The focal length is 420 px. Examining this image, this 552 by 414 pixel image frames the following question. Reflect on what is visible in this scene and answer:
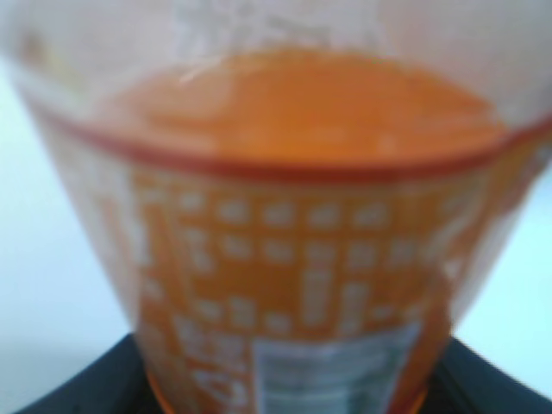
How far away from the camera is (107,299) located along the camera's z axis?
194 millimetres

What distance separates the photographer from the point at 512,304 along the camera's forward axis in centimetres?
18.4

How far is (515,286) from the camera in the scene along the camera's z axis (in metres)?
0.191

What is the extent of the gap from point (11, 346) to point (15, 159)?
0.130 m

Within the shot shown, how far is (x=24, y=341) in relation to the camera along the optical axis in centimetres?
17.9

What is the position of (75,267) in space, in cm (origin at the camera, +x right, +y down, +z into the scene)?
(-9.7, 3.6, 20.7)

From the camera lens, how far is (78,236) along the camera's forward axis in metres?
0.223

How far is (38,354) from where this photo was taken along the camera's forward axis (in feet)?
0.573

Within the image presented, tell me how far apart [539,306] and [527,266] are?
0.022 m

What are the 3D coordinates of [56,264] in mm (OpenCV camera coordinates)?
(-107, 35, 209)

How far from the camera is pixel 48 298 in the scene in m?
0.194

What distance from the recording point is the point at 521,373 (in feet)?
0.536

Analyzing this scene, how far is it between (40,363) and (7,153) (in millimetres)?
154

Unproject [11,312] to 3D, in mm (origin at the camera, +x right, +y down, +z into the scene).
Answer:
(-117, 53, 189)

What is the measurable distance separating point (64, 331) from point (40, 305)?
2.0 centimetres

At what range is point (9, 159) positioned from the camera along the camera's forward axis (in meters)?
0.265

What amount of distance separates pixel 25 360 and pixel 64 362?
0.64 inches

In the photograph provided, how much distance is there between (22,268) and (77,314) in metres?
0.044
